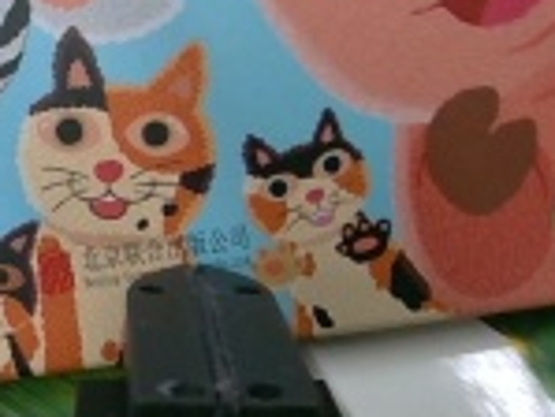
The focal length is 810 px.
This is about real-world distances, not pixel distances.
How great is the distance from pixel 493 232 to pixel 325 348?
2.8 centimetres

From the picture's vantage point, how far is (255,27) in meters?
0.11

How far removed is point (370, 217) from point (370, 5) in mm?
27

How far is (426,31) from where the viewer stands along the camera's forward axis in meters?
0.11

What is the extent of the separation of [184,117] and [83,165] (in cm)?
1.8

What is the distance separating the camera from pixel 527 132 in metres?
0.12

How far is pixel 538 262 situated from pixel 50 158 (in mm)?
66

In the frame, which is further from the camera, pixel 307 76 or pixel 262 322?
pixel 307 76

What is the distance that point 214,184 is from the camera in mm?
105

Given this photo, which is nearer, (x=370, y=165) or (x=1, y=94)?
(x=1, y=94)

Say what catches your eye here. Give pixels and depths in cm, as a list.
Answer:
- animal book [68,50]: 8.9 cm

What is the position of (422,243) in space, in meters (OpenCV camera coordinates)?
(0.018, 0.005, 0.114)

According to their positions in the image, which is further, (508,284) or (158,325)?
(508,284)

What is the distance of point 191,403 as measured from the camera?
0.07 meters

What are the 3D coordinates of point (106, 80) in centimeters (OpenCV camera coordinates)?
(-1.9, -1.4, 9.0)

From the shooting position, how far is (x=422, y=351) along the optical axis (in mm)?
115

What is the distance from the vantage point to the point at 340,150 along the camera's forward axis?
0.364 ft

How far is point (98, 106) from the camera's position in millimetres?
90
